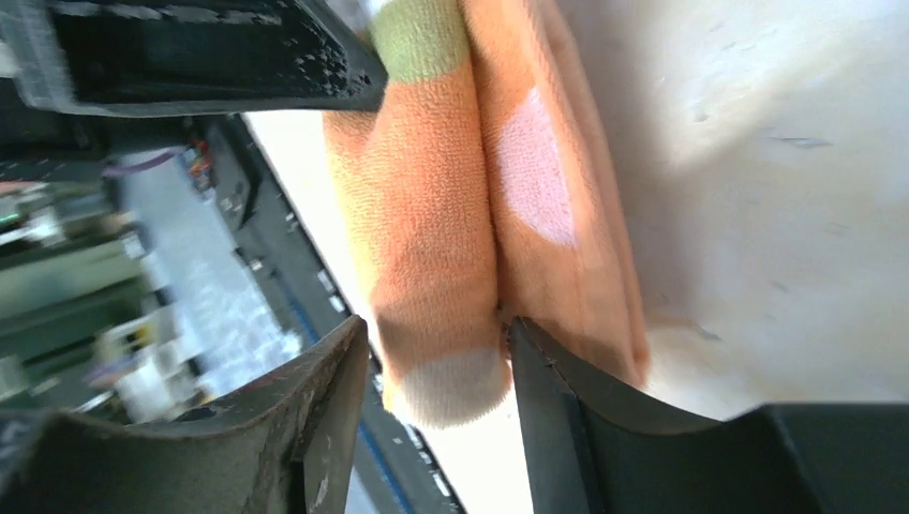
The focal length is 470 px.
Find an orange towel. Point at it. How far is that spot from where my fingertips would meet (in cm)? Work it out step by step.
Where the fingertips would meet: pixel (442, 324), depth ≈ 14.9 cm
Orange towel: pixel (472, 170), depth ≈ 13.3 cm
Forward = object depth − fingertip depth = 13.3 − 14.9 = -1.6 cm
Right of the fingertips ≈ 0.9 cm
Down from the fingertips ≈ -4.6 cm
Total distance = √(forward² + right² + down²) = √((-1.6)² + 0.9² + (-4.6)²) = 5.0 cm
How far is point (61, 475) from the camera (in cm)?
3.5
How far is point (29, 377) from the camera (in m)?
3.633
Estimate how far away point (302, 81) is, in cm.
12.8
